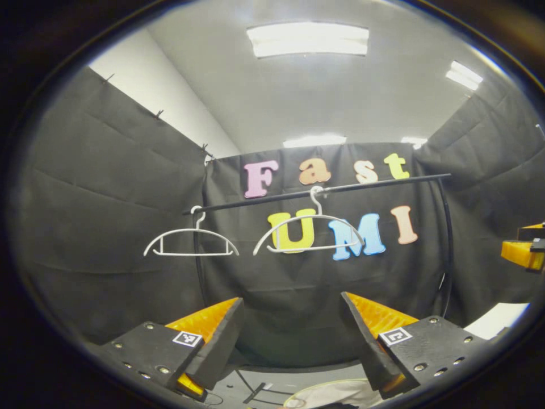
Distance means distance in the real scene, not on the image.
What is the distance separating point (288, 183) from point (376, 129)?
89.27 inches

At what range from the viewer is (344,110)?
226.8cm

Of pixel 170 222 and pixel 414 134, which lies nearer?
pixel 170 222

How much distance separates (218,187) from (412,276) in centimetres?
166.2

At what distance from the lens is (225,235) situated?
1.307m

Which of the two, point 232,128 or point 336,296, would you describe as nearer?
point 336,296

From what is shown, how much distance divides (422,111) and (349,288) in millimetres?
2930

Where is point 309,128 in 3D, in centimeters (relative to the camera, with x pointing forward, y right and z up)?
(283.4, 61.6, 150.2)

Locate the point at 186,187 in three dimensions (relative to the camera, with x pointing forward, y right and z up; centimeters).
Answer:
(134.0, -69.3, 15.8)

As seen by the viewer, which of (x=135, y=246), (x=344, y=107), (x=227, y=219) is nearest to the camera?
(x=135, y=246)

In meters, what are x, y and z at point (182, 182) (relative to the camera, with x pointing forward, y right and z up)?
(1.308, -0.717, 0.201)

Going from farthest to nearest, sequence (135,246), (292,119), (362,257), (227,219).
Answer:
(292,119) → (227,219) → (362,257) → (135,246)

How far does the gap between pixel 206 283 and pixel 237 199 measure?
2.568 ft

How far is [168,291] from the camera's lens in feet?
2.722

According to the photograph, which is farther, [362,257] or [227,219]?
[227,219]

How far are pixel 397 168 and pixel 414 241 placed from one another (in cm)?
64.2

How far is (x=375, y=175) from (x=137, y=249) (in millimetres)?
1641

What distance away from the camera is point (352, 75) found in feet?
5.217

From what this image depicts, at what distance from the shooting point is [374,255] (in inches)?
36.10

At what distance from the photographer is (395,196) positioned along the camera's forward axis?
1.020 m

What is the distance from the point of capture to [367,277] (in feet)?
2.880

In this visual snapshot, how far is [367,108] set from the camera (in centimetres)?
208.9

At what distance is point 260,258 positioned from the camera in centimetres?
112.5
